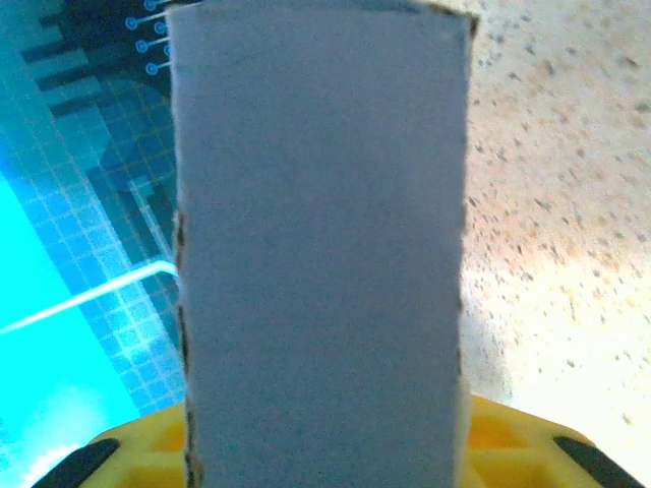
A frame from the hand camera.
Operator: What's the depth to the spot at pixel (x=173, y=384)? Answer in a sentence.
Robot: The camera's distance to the spot at pixel (x=173, y=384) comes out to 74.0 cm.
Operator: camera to the spot at pixel (x=118, y=110) distance pls
Answer in a sentence.
Robot: The estimated depth of the spot at pixel (x=118, y=110) from the camera is 65.5 cm.
Operator: I need to know which of the spot at pixel (x=22, y=439) and the spot at pixel (x=619, y=65) is farther from the camera. Answer in a sentence.
Robot: Of the pair the spot at pixel (x=22, y=439) and the spot at pixel (x=619, y=65), the one farther out is the spot at pixel (x=22, y=439).
Operator: What's the distance to the spot at pixel (x=144, y=106) from the camera position? Answer in a sentence.
Robot: In camera coordinates, the spot at pixel (x=144, y=106) has a depth of 66.5 cm.
Operator: Could you work out the distance between the spot at pixel (x=144, y=106) and the spot at pixel (x=55, y=84)? Answer in a sentence.
Robot: Taking depth into account, the spot at pixel (x=144, y=106) and the spot at pixel (x=55, y=84) are 13.4 cm apart.
Operator: What is the Euclidean distance between the spot at pixel (x=173, y=384) and the spot at pixel (x=137, y=353)? Answer in a sentence.
Robot: As the crow flies, the spot at pixel (x=173, y=384) to the spot at pixel (x=137, y=353) is 8.9 cm.
Operator: I want to know how far the spot at pixel (x=137, y=353) is from the camera. Answer in a sentence.
Robot: The spot at pixel (x=137, y=353) has a depth from the camera of 71.6 cm.
Operator: Let me know the depth of the spot at pixel (x=55, y=84). Answer in a sentence.
Robot: From the viewpoint of this photo, the spot at pixel (x=55, y=84) is 62.7 cm away.
